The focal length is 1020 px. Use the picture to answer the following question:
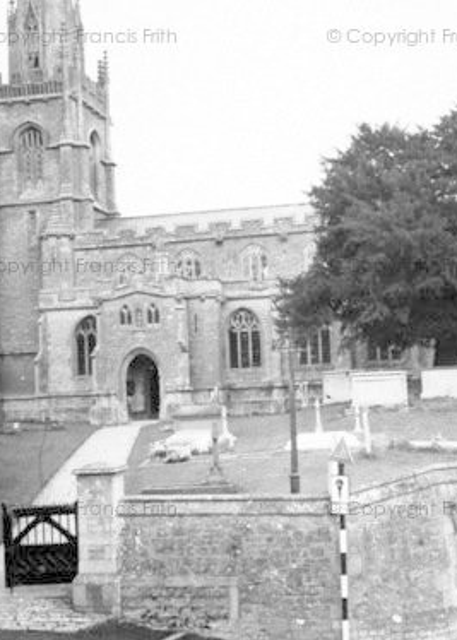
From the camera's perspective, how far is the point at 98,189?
62754 millimetres

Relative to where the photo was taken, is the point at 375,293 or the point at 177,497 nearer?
the point at 177,497

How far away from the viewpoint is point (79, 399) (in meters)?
46.9

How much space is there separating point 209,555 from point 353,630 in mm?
2300

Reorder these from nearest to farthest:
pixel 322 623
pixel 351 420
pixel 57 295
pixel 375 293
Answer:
pixel 322 623
pixel 351 420
pixel 375 293
pixel 57 295

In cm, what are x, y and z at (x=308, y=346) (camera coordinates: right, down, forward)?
(413, 136, 5224)

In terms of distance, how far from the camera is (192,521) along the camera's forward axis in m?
15.1

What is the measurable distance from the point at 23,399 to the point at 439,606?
34597 millimetres

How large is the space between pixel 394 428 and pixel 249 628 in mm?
13693

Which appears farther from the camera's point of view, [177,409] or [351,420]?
[177,409]

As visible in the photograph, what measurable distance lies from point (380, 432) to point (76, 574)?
13.0 meters

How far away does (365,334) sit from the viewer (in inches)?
1579

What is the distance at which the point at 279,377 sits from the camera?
165 feet

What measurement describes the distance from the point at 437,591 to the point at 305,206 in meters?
46.6

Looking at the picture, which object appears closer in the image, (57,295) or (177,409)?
(177,409)

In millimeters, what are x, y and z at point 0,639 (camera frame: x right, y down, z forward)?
(-2971, 4167, 13723)

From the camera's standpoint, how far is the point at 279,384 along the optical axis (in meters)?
49.9

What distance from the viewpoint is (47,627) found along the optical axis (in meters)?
14.2

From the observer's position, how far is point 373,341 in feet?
133

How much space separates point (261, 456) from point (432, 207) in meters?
16.7

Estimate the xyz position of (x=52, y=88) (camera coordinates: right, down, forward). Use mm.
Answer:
(-10492, -13801, 60486)

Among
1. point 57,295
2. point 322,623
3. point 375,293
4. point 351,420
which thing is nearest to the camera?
point 322,623

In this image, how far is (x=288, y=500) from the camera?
15038 mm
